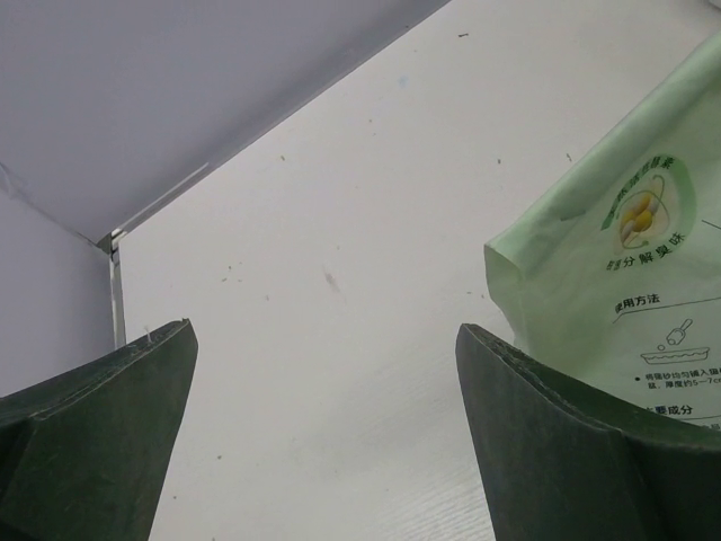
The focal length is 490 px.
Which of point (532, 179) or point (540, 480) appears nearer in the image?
point (540, 480)

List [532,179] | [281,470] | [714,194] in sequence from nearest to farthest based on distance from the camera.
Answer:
[714,194] < [281,470] < [532,179]

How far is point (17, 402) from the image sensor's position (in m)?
0.082

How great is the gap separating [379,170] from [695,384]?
375mm

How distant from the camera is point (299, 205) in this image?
555mm

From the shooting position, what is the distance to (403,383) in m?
0.402

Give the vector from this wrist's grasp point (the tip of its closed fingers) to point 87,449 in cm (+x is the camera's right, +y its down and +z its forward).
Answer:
(-3.9, 1.4, -6.3)

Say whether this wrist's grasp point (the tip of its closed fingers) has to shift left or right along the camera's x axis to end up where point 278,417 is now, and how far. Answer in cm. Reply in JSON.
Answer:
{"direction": "left", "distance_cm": 6.4}

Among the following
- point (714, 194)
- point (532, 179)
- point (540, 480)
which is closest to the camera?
point (540, 480)

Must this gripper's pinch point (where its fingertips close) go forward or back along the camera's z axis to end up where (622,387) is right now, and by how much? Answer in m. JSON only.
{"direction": "forward", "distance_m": 0.073}

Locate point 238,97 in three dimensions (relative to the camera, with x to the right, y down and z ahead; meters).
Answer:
(-0.162, -0.228, 0.640)

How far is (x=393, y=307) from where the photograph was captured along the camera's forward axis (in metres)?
0.440

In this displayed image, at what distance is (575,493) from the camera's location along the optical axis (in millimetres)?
74

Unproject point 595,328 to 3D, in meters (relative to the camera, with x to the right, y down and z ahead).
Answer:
(0.101, 0.025, 0.214)

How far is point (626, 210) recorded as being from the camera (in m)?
0.190

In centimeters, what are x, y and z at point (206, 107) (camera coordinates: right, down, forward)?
(-20.2, -21.3, 63.3)

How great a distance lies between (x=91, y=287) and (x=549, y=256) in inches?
25.64

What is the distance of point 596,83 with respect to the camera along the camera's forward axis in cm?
46.0

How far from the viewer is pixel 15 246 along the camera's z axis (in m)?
0.571

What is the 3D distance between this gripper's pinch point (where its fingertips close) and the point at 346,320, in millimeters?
307

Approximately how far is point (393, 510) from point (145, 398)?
0.978 ft

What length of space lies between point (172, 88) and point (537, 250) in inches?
22.15

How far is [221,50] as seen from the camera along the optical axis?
23.06 inches

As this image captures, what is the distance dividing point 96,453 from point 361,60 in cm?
63.0

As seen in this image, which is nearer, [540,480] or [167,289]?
[540,480]

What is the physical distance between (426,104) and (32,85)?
17.46 inches

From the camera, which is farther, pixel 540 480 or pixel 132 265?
pixel 132 265
